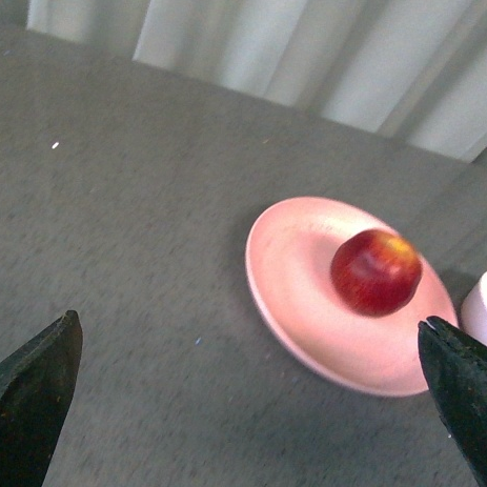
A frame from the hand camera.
Operator: In a horizontally flipped print of this photo, which half, right or left, should you tell a friend to check for the apple at pixel (374,268)?
Robot: Left.
Operator: With the least rotation, the arm should get the apple at pixel (374,268) off the edge of the image. Should the camera yaw right or left?
Robot: Left.
Operator: Does moving the plate at pixel (368,354) to the image centre require increasing its x-coordinate?
Robot: No.
